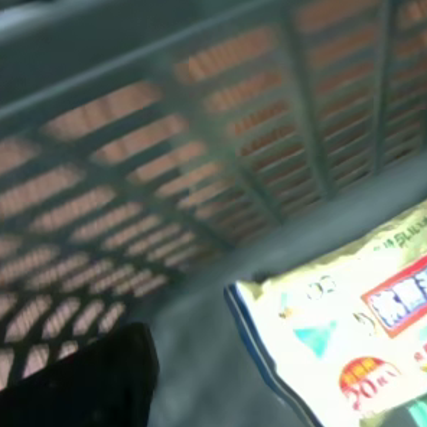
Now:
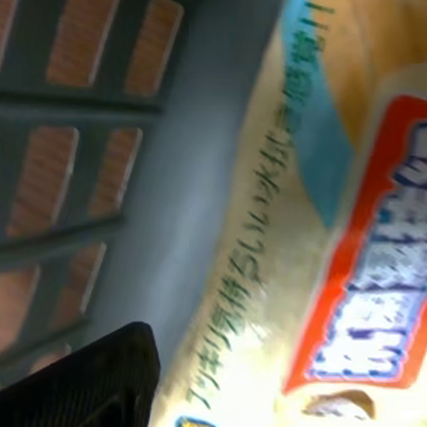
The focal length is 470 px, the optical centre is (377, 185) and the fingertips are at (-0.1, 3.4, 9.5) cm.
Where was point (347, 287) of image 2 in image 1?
[412, 274]
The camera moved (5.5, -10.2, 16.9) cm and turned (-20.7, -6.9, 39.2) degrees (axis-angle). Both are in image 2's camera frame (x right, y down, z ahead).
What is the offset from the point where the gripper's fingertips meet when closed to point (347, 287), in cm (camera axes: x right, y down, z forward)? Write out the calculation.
Same point in image 1: (412, 274)
Lens distortion: small
Without the rotation = (412, 274) rotated by (20.7, 6.9, -39.2) degrees = (459, 52)
Shift in y = 52 - 287 = -235 px
Pixels from centre = 52 - 185 = -133 px
Depth = (focal length * move down - pixels from centre * move ahead) / shift = (470 * (-10.2) - (-133) * 16.9) / (-235) = (-4794 - (-2247.7)) / (-235) = -2546.3 / (-235) = 10.8 cm
Right of the camera = (x - centre x) * depth / focal length = (347 - 377) * 10.8 / 470 = -0.7 cm
Down from the camera = (y - centre y) * depth / focal length = (287 - 185) * 10.8 / 470 = 2.3 cm
From the fingertips = (right, down, depth) - fingertips = (-0.7, 2.3, 10.8) - (-0.1, 3.4, 9.5) = (-0.6, -1.1, 1.3) cm
Between the fingers? no
